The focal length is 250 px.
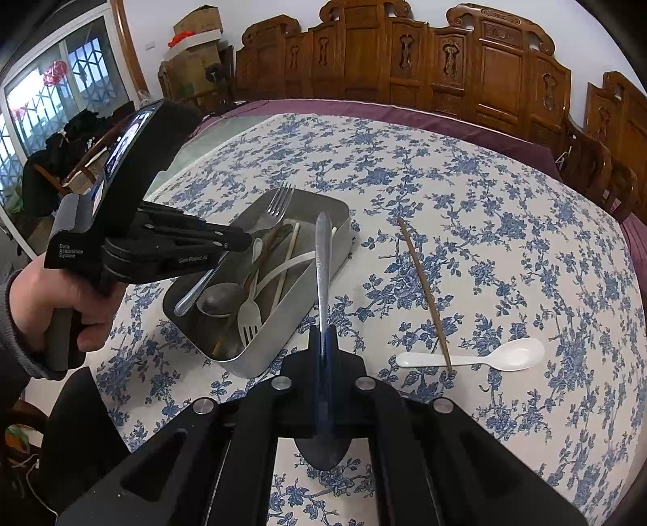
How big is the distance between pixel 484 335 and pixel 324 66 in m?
1.50

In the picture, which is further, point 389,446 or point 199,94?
point 199,94

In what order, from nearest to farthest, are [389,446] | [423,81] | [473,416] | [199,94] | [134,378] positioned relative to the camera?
[389,446] < [473,416] < [134,378] < [423,81] < [199,94]

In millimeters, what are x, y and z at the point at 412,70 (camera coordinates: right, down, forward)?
(433, -966, 835)

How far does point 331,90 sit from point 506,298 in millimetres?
1397

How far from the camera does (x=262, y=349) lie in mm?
200

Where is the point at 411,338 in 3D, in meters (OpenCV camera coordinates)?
(0.084, 0.062, 0.219)

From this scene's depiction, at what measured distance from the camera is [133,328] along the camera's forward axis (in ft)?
0.87

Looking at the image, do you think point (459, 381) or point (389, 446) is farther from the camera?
point (459, 381)

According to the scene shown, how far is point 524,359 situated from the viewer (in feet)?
0.59

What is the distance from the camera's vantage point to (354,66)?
971mm

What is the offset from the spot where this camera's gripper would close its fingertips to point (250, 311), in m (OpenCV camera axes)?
(-0.071, 0.001, 0.106)

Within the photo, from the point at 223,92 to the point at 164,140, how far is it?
6.298 feet

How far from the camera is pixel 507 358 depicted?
184mm

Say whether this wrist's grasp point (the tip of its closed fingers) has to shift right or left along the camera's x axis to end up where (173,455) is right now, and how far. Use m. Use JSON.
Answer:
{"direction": "left", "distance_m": 0.042}

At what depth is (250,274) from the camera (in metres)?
0.28

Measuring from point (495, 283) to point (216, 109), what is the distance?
1940 mm

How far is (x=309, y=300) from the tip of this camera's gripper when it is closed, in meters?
0.11

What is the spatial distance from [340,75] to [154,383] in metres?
1.49

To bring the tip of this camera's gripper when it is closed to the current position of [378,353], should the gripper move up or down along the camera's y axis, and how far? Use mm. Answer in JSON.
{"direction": "down", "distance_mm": 37}

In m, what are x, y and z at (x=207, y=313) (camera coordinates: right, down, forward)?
(-0.115, 0.040, 0.229)

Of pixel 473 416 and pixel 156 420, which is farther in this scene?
pixel 156 420

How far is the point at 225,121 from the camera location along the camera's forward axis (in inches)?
30.97

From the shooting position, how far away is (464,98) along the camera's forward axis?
779 mm

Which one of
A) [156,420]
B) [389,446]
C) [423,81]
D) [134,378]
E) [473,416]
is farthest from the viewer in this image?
[423,81]

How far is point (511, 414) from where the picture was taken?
15.2cm

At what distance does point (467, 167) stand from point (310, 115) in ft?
1.59
